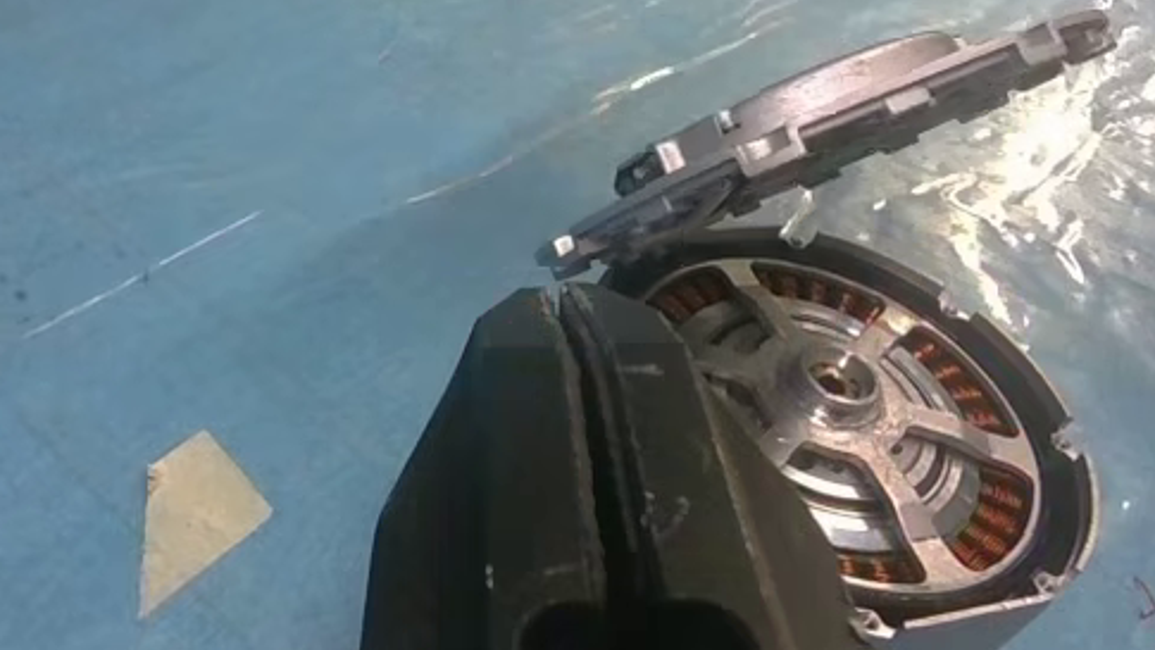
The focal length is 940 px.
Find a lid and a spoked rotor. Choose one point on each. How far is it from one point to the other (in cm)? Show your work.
Lid: pixel (837, 129), depth ≈ 16.0 cm
Spoked rotor: pixel (834, 415), depth ≈ 17.5 cm
Difference across the image ≈ 5.2 cm
Depth difference = 17.5 − 16.0 = 1.5 cm
Total distance = √(difference across the image² + depth difference²) = √(5.2² + 1.5²) = 5.4 cm
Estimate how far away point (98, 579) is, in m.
0.162
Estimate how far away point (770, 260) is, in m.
0.205
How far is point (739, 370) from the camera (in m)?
0.181
